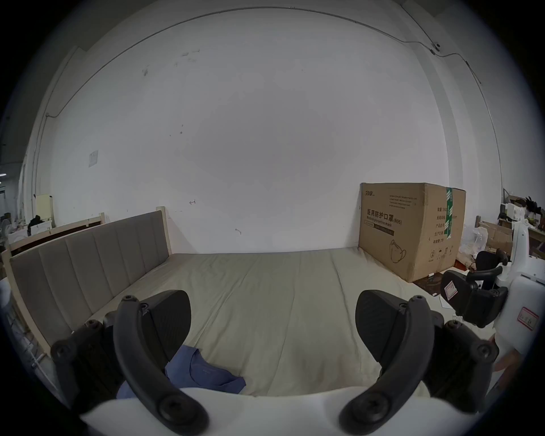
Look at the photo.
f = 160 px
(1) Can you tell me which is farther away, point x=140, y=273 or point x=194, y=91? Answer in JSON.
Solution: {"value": "point x=194, y=91"}
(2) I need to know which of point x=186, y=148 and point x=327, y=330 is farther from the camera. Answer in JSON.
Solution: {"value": "point x=186, y=148"}
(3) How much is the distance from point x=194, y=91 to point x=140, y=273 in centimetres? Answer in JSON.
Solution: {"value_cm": 137.2}
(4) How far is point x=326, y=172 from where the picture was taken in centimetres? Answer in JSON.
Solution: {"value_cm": 107.9}
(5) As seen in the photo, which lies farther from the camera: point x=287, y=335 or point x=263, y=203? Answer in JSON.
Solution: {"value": "point x=263, y=203"}
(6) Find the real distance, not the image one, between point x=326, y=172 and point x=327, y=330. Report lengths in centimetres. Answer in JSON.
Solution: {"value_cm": 97.2}
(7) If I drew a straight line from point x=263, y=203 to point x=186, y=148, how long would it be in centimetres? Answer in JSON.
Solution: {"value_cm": 72.2}
